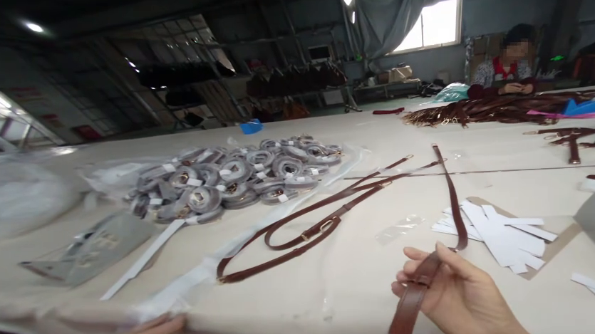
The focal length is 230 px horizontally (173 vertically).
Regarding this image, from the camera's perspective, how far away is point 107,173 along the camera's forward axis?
3.507 ft

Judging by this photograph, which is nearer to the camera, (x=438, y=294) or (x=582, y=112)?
(x=438, y=294)

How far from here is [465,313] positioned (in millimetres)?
165

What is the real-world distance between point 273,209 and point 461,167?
607mm

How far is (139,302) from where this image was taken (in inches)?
20.56

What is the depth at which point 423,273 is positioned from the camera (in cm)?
19.0

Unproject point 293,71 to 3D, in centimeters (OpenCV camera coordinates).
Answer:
(0.1, -198.8, 412.3)

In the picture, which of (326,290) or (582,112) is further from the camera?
(582,112)

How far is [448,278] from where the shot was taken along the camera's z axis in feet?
0.676

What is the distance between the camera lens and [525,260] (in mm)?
268

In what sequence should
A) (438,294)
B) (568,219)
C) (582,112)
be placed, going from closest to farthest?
(438,294), (568,219), (582,112)

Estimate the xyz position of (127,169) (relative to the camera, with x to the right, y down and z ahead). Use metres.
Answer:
(-0.567, 0.024, 1.063)

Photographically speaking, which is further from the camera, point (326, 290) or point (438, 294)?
point (326, 290)

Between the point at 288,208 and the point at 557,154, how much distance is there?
858 mm

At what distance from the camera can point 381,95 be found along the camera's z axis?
222.79 inches

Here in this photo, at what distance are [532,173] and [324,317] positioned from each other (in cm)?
68.4

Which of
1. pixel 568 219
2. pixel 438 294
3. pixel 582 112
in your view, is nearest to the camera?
pixel 438 294

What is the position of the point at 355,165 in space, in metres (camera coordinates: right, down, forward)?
(0.215, -0.010, 0.858)

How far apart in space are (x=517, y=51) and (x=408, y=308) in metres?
1.965

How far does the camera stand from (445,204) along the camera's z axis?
1.575ft

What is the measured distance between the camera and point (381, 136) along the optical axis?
1137 mm

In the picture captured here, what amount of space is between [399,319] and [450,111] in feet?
4.321

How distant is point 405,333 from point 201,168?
809 mm
